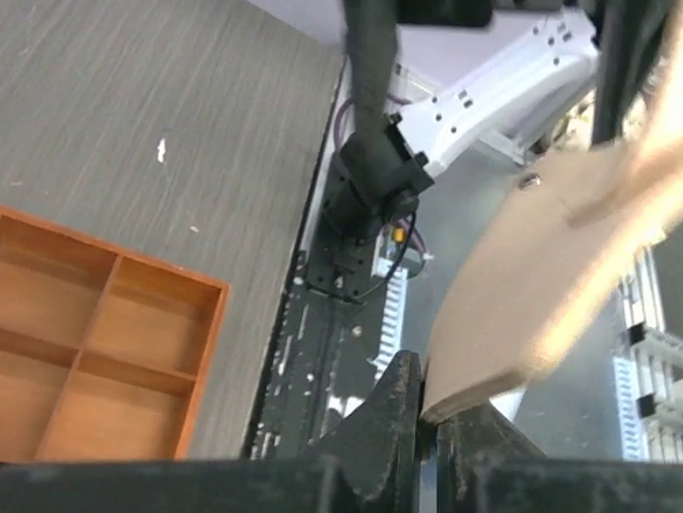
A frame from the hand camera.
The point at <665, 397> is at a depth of 77.6 centimeters.
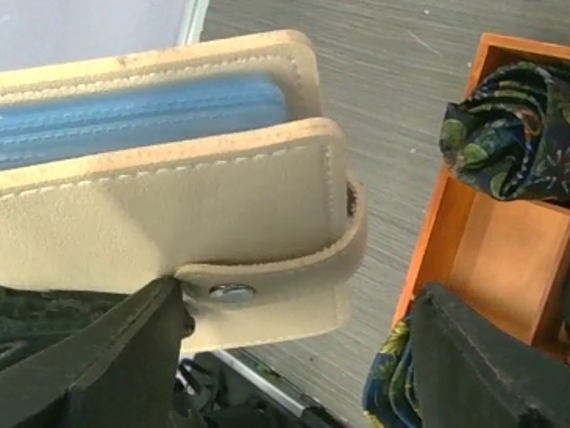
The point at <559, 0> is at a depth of 42.5 centimeters.
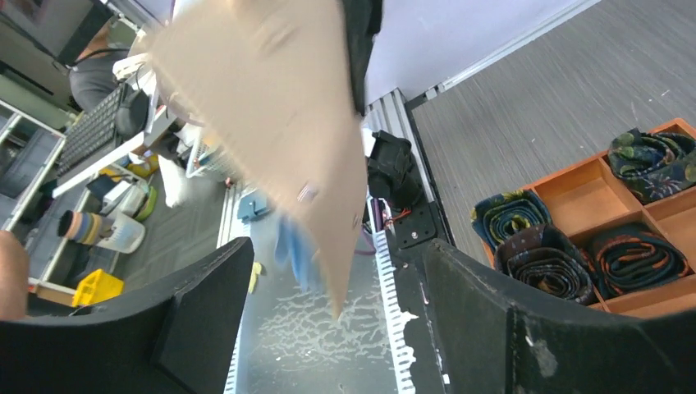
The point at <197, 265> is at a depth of 10.8 centimeters.
